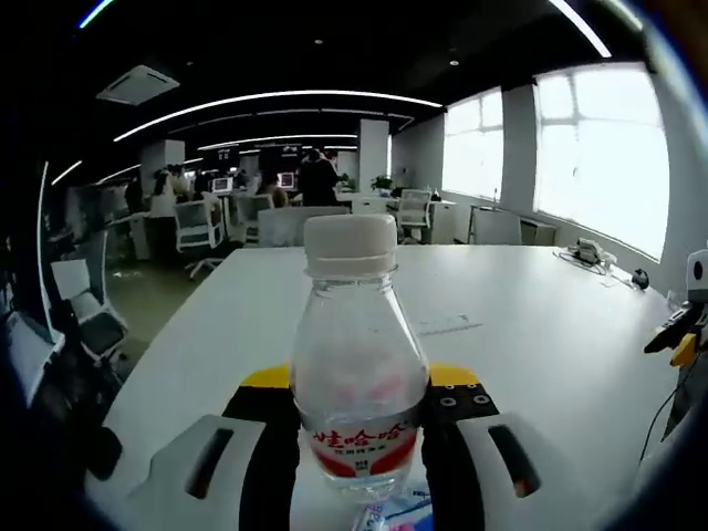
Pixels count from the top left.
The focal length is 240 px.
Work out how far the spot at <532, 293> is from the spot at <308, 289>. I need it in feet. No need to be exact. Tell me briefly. Roughly 2 feet.
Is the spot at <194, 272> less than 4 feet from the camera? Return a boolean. False
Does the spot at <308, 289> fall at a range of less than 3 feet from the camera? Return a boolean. True
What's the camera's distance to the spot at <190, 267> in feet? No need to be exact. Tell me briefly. About 8 feet from the camera.
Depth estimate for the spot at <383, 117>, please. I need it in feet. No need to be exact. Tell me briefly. Somewhere near 17 feet.
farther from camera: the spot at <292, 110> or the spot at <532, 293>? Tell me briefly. That's the spot at <292, 110>.
